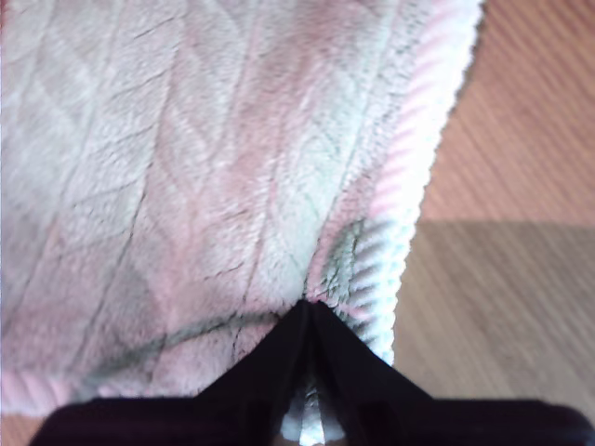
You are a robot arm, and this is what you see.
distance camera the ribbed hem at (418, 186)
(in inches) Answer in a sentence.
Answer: It's roughly 5.1 inches from the lens.
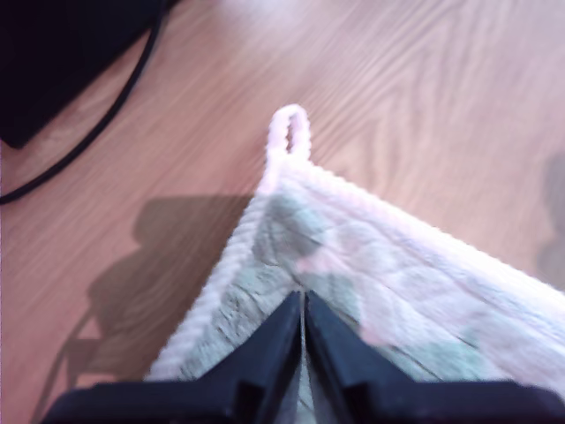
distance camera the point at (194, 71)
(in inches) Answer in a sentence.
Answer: It's roughly 9.6 inches from the lens.
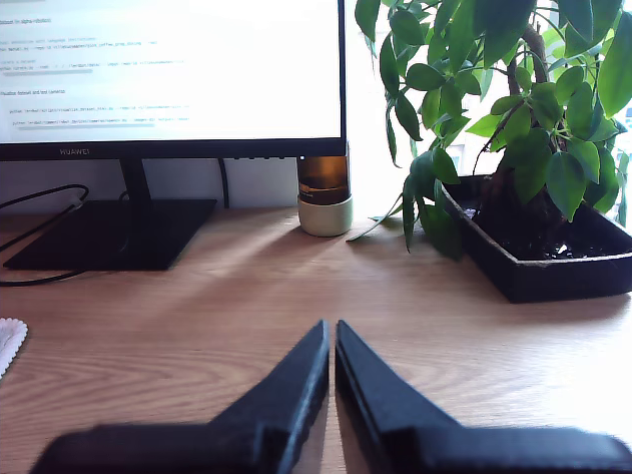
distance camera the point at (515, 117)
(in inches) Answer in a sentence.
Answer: It's roughly 16.1 inches from the lens.
